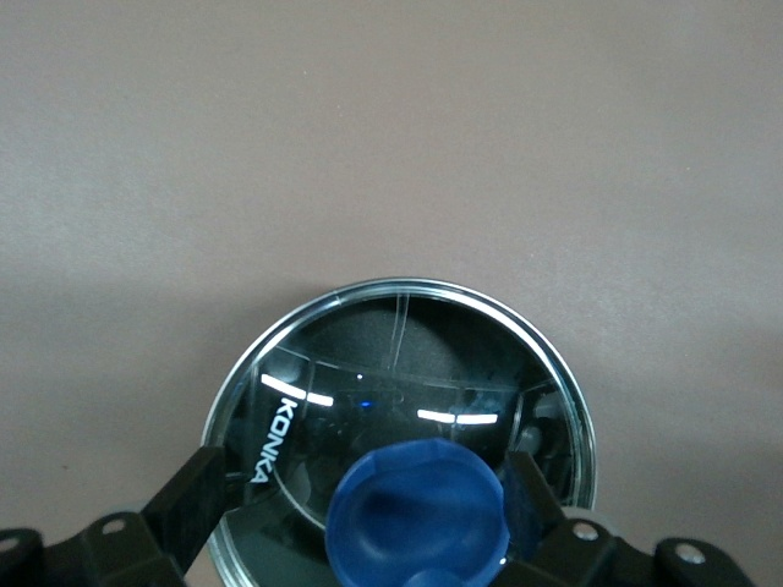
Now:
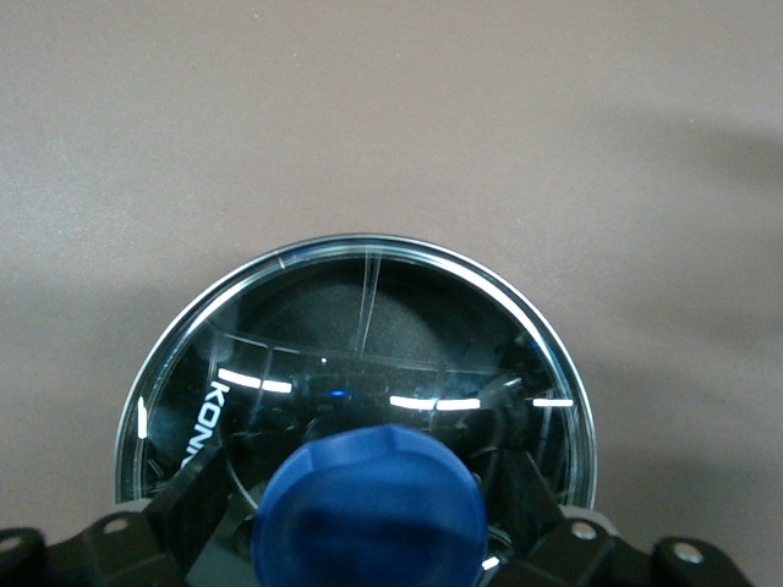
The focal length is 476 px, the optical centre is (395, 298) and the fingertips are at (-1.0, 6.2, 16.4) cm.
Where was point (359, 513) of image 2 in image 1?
[409, 510]
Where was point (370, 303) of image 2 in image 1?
[401, 328]
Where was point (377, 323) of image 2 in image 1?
[406, 344]
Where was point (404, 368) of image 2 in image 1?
[428, 385]
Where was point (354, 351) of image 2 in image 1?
[385, 369]
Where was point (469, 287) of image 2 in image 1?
[492, 322]
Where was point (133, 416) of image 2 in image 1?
[216, 424]
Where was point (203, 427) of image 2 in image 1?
[275, 435]
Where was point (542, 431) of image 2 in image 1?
[552, 442]
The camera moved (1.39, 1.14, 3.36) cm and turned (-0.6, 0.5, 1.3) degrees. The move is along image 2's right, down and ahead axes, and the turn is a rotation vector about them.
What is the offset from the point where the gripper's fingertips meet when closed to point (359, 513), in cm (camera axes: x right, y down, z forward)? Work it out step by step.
Same point in image 1: (409, 510)
Lens distortion: small
Without the rotation = (409, 510) rotated by (0.6, -0.5, -1.3) degrees = (410, 504)
Disparity in x = 410 - 359 = 51 px
Pixels from centre = 410 - 395 = 15 px
Depth = (focal length * move right - pixels from centre * move ahead) / disparity = (476 * 1.39 - 15 * 3.36) / 51 = (661.64 - 50.4) / 51 = 611.24 / 51 = 12.0 cm
Right of the camera = (x - centre x) * depth / focal length = (359 - 395) * 12.0 / 476 = -0.9 cm
Down from the camera = (y - centre y) * depth / focal length = (513 - 298) * 12.0 / 476 = 5.4 cm
Offset = (right, down, depth) - fingertips = (-0.9, 5.4, 12.0) - (-1.0, 6.2, 16.4) = (0.1, -0.8, -4.4) cm
Between the fingers? maybe
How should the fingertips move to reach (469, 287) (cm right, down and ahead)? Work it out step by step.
Same point in image 1: (492, 322)
Lens distortion: small
Without the rotation = (492, 322) rotated by (0.6, -0.5, -1.3) degrees = (488, 315)
Disparity in y = 315 - 287 = 28 px
Pixels from centre = 315 - 298 = 17 px
Depth = (focal length * move down - pixels from centre * move ahead) / disparity = (476 * 1.14 - 17 * 3.36) / 28 = (542.64 - 57.12) / 28 = 485.52 / 28 = 17.3 cm
Right of the camera = (x - centre x) * depth / focal length = (469 - 395) * 17.3 / 476 = 2.7 cm
Down from the camera = (y - centre y) * depth / focal length = (287 - 298) * 17.3 / 476 = -0.4 cm
Offset = (right, down, depth) - fingertips = (2.7, -0.4, 17.3) - (-1.0, 6.2, 16.4) = (3.7, -6.6, 0.9) cm
Between the fingers? no
